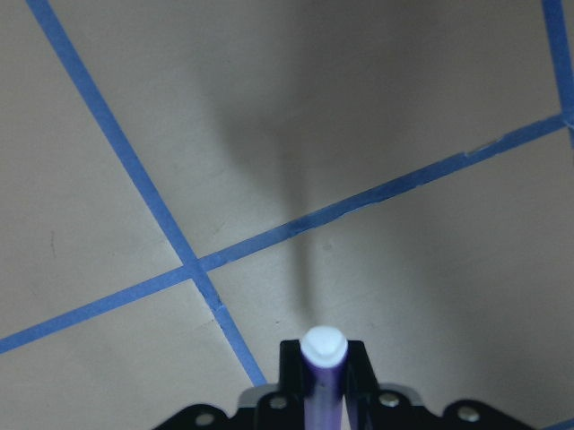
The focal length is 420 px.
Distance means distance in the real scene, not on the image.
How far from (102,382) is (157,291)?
0.284 ft

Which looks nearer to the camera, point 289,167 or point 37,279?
point 289,167

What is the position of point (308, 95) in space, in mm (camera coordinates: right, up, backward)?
(11, 67, -228)

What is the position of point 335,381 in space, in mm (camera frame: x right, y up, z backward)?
(15, -54, -137)

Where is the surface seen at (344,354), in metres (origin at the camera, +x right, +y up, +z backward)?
(0.018, -0.045, -0.135)

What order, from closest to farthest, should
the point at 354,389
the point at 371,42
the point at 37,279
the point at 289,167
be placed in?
the point at 354,389 → the point at 371,42 → the point at 289,167 → the point at 37,279

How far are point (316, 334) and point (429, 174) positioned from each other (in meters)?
0.15

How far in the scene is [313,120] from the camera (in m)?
0.23

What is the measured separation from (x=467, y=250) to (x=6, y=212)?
283mm

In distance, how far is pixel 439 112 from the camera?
0.767ft

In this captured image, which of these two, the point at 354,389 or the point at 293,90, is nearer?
the point at 354,389

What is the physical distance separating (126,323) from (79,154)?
0.12m

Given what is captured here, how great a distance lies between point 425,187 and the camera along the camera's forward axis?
24.9 cm

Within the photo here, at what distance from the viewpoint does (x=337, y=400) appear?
0.14m

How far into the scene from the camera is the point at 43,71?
219 mm

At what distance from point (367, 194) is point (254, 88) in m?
0.09

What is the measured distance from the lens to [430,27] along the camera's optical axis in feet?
0.71

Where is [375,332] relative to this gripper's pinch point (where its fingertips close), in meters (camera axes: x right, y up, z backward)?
(0.047, -0.022, -0.125)

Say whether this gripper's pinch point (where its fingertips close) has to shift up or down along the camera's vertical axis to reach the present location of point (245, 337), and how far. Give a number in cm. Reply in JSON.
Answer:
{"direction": "down", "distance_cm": 2.5}

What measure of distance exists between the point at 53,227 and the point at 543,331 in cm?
33.1

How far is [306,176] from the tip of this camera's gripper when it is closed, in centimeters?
11.7

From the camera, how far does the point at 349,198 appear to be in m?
0.25

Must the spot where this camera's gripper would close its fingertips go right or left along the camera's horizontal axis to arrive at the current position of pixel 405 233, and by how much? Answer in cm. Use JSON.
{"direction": "right", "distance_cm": 6.0}

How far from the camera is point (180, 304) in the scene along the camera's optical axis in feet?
0.89

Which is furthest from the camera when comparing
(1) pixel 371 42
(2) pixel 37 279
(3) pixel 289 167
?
(2) pixel 37 279

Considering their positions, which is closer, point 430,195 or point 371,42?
point 371,42

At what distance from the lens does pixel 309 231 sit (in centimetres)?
25.7
